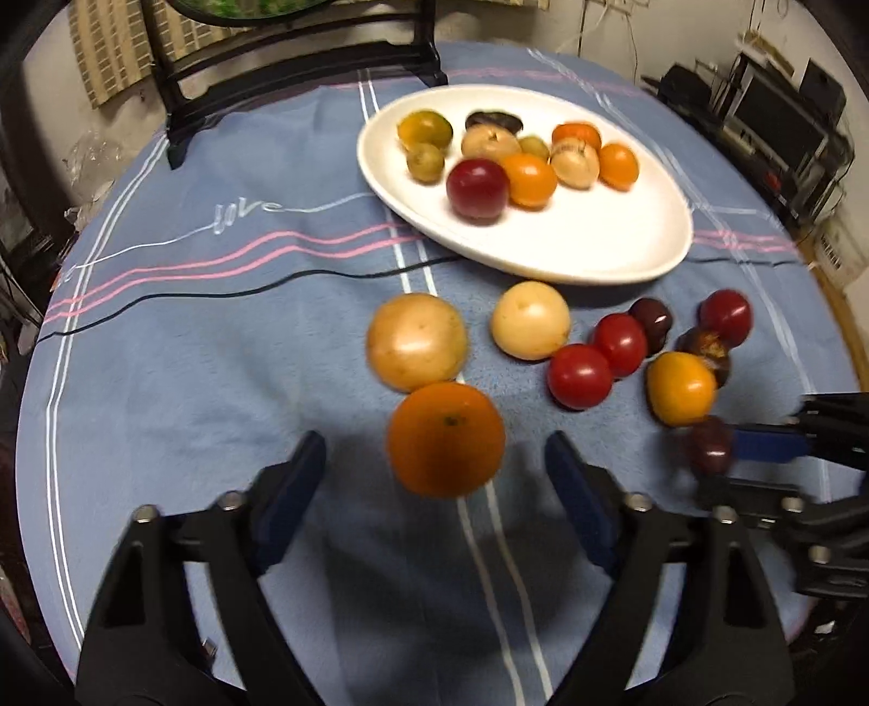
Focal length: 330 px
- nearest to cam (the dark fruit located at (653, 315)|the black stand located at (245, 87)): the dark fruit
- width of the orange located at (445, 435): 0.04 m
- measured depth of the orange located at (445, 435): 0.11 m
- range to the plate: 0.20 m
